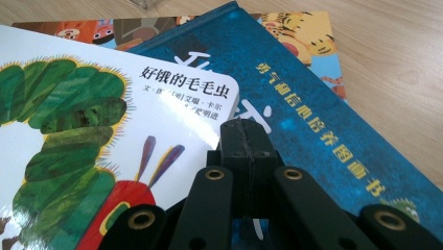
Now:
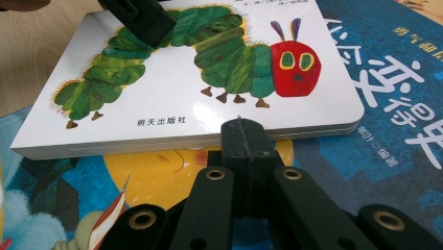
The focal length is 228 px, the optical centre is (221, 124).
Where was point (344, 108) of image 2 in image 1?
[176, 179]
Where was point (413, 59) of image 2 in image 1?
[266, 104]
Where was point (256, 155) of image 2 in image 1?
on the gripper
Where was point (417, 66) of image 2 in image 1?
[268, 112]
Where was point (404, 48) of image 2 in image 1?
[262, 90]
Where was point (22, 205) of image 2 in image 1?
out of view
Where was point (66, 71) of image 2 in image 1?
out of view
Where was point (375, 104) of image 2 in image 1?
hidden
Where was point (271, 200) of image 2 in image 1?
on the gripper
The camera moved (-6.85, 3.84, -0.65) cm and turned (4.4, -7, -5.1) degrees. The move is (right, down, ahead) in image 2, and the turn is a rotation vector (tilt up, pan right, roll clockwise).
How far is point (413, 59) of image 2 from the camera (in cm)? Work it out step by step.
Match in image 1: (266, 104)
Lens distortion: small
Without the rotation = (266, 104) rotated by (-4.4, 7, 5.1) degrees = (296, 127)
Disparity in x = 296 - 413 = -117 px
Pixels from centre = 296 - 221 = 75 px
Depth = (focal length · move right - pixels from centre · move ahead) / disparity = (228 · (-6.85) - 75 · (-0.65)) / (-117) = (-1561.8 - (-48.75)) / (-117) = -1513.05 / (-117) = 12.9 cm
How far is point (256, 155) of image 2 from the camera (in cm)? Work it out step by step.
Match in image 1: it moves with the camera, so can't triangulate
Depth by eye ≈ 6.8 cm
